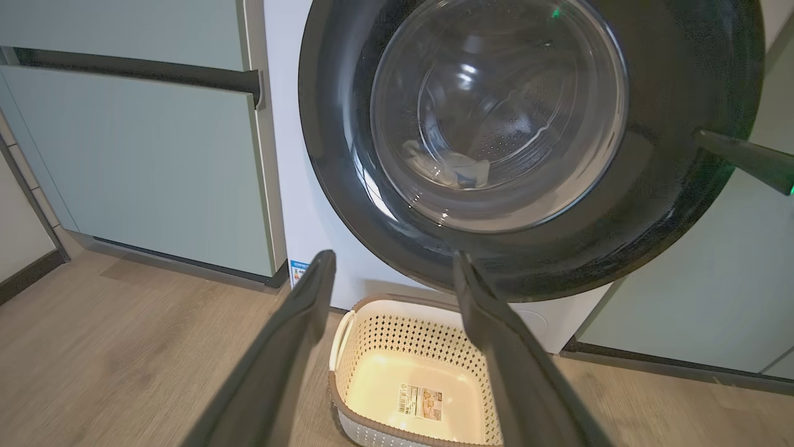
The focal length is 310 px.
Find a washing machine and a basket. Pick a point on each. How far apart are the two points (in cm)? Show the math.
Washing machine: at (486, 120), depth: about 40.9 cm
Basket: at (409, 383), depth: about 57.1 cm
Difference in the image plane: about 45.5 cm
Depth difference = 57.1 - 40.9 = 16.2 cm
Distance = sqrt(difference in the image plane^2 + depth difference^2) = sqrt(45.5^2 + 16.2^2) = 48.3 cm
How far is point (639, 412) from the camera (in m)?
0.570
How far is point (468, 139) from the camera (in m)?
0.430
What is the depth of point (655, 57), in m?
0.300
